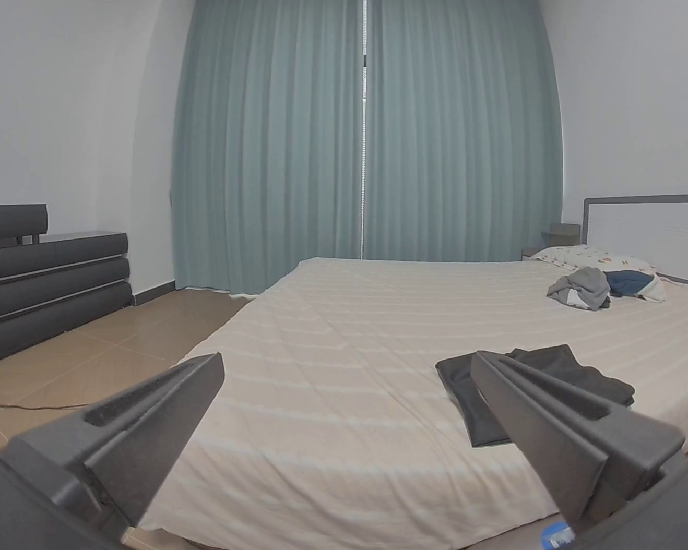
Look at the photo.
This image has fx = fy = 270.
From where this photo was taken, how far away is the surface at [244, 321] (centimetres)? 71.0cm
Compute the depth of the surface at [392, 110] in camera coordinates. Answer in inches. 68.2in
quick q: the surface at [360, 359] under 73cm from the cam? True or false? True
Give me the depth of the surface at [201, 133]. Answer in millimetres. 1871mm
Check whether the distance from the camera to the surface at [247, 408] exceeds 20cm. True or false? True
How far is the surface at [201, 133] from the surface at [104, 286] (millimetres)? 1398mm
